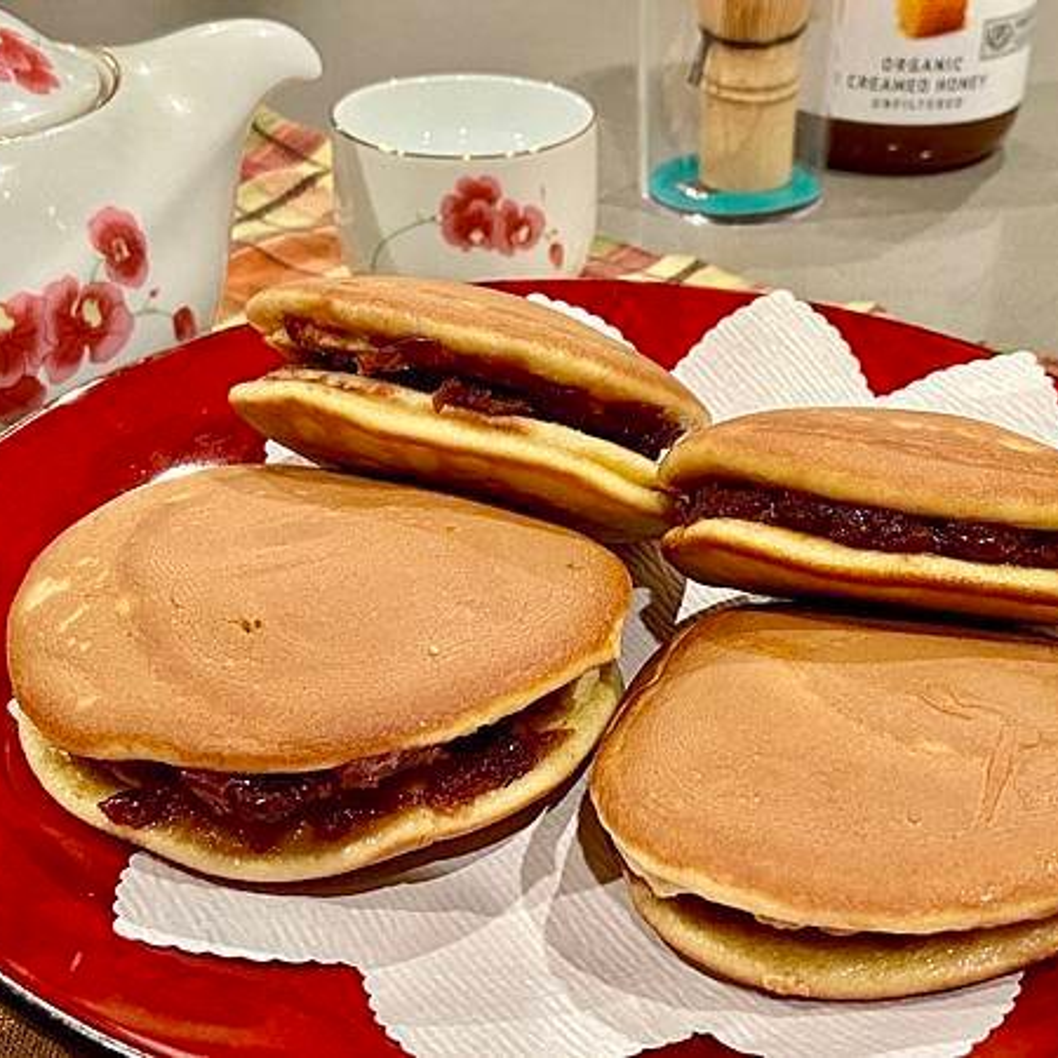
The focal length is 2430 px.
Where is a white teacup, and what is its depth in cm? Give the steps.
Position in the image: (466, 177)
Endpoints: (335, 170), (596, 184)
Span in pixels = √((596 − 335)² + (184 − 170)²) = 261 px
Physical span ≈ 6.3 cm
Depth = focal length × physical span / span in pixels = 2430 × 6.3 / 261 = 58.7 cm
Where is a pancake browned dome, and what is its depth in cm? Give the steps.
Position in the image: (309, 668)
Endpoints: (12, 678), (614, 654)
Span in pixels = √((614 − 12)² + (678 − 654)²) = 602 px
Physical span ≈ 10.3 cm
Depth = focal length × physical span / span in pixels = 2430 × 10.3 / 602 = 41.6 cm
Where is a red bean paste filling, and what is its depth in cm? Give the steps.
Position in the image: (335, 786)
Endpoints: (104, 814), (565, 734)
Span in pixels = √((565 − 104)² + (814 − 734)²) = 468 px
Physical span ≈ 7.9 cm
Depth = focal length × physical span / span in pixels = 2430 × 7.9 / 468 = 41.0 cm
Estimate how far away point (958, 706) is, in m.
0.404
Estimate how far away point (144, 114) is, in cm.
53.6
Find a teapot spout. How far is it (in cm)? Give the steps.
Position in the image: (217, 67)
Endpoints: (123, 78), (318, 57)
Span in pixels = √((318 − 123)² + (78 − 57)²) = 196 px
Physical span ≈ 4.4 cm
Depth = focal length × physical span / span in pixels = 2430 × 4.4 / 196 = 54.6 cm
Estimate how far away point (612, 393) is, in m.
0.441
